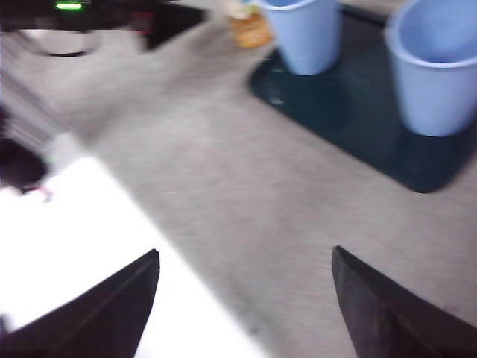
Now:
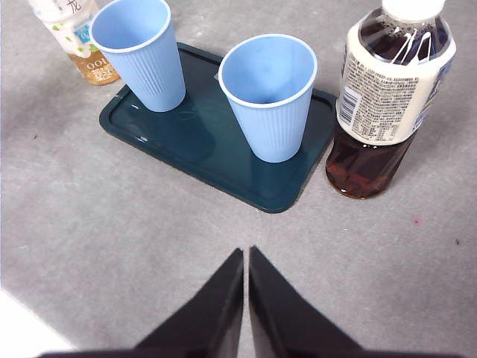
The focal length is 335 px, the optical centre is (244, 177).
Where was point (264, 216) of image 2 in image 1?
[408, 194]
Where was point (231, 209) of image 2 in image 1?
[371, 184]
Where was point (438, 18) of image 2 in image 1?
out of view
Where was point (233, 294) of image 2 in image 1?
on the gripper
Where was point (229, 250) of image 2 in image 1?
[363, 225]
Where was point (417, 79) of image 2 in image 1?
out of view
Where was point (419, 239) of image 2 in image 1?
out of view
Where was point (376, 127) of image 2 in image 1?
out of view
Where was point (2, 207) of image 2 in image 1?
[159, 155]
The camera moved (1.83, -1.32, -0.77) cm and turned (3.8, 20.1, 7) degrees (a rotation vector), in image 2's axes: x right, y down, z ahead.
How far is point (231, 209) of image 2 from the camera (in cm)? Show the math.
Same point in image 1: (371, 184)
Lens distortion: small
With the camera's turn undone = (371, 184) rotated by (-3.8, -20.1, -7) degrees = (249, 198)
Disparity in x = 249 - 231 = 18 px
Pixels from centre = 249 - 244 = 5 px
Depth = (focal length · move right - pixels from centre · move ahead) / disparity = (335 · 1.83 - 5 · (-0.77)) / 18 = (613.05 - (-3.85)) / 18 = 616.9 / 18 = 34.3 cm
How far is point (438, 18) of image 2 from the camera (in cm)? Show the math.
Same point in image 1: out of view, so can't triangulate
Depth by eye ≈ 18.3 cm
